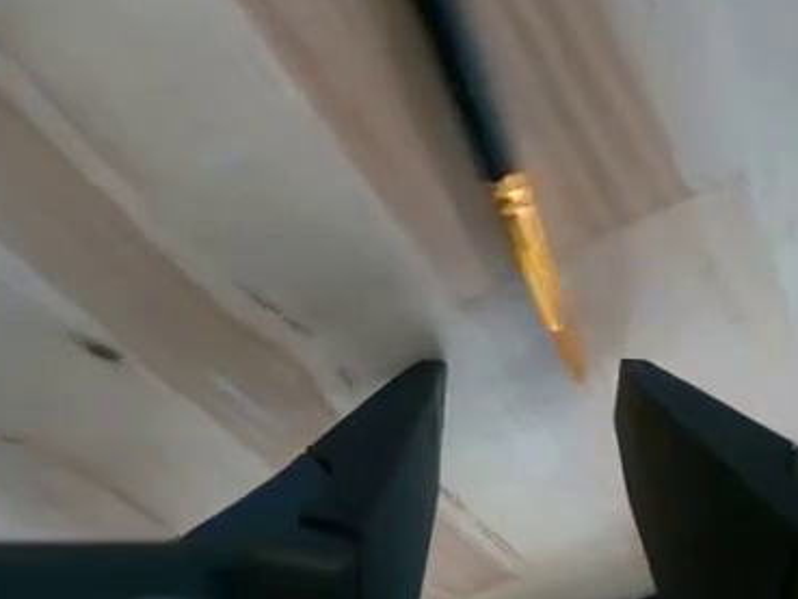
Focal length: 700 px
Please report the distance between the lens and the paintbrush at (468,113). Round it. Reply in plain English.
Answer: The depth is 0.08 meters.
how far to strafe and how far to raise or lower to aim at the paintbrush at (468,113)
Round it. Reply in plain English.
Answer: Jog 0.01 meters left and 0.04 meters up.
